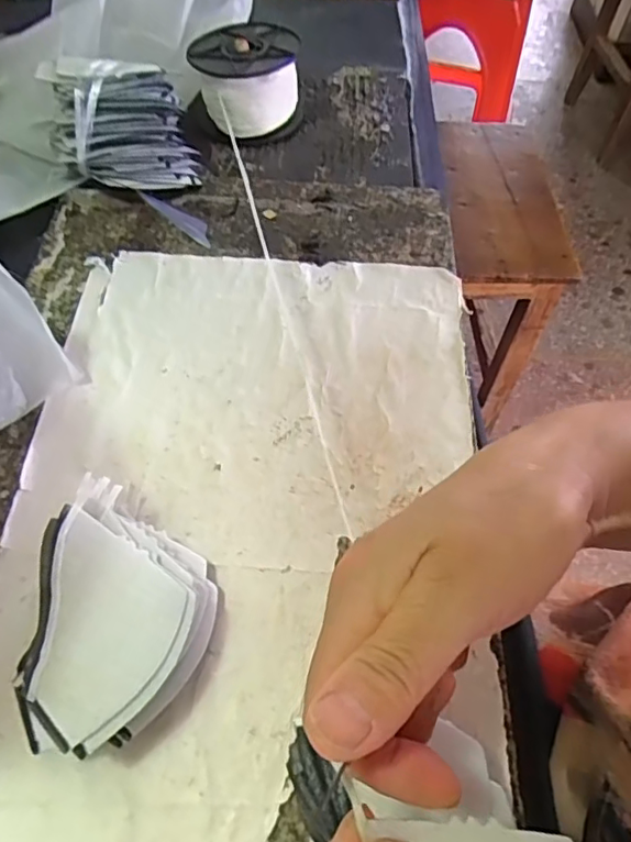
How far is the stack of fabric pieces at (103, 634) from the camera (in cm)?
28.1
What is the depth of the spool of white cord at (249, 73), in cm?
52.0
